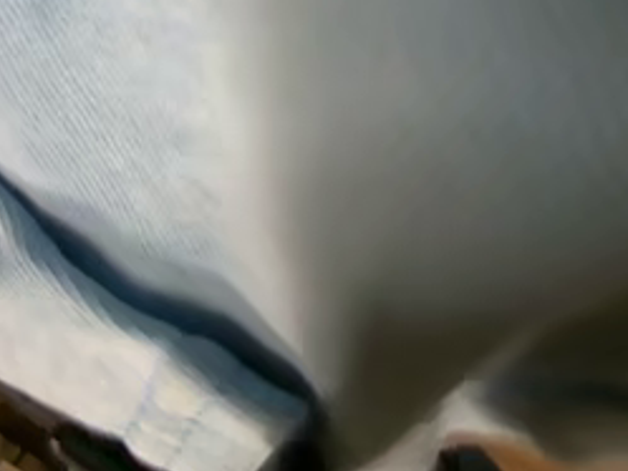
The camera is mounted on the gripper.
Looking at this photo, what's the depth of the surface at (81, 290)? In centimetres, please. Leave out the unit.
9.0
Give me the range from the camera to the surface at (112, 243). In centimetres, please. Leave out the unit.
8.6
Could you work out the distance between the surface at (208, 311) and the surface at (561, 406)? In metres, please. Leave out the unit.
0.037
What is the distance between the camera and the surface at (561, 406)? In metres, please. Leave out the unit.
0.081
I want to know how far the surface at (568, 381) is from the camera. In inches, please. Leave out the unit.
3.0
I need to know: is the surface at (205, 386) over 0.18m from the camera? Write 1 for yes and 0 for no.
0
